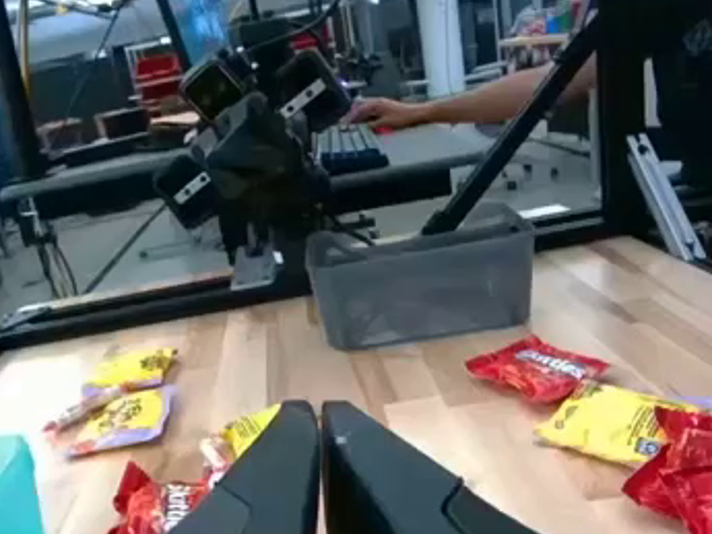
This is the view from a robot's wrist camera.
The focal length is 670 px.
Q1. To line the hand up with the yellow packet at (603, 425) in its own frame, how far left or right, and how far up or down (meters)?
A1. It's 0.191 m right and 0.141 m down in the gripper's frame.

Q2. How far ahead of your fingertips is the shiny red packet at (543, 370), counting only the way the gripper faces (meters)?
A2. It's 0.337 m.

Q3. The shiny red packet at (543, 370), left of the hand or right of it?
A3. Right for the shiny red packet at (543, 370).

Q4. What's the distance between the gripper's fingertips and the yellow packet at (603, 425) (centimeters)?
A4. 34.3 cm, roughly.

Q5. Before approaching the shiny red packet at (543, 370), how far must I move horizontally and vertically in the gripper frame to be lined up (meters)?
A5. Shift 0.193 m right and 0.146 m down.

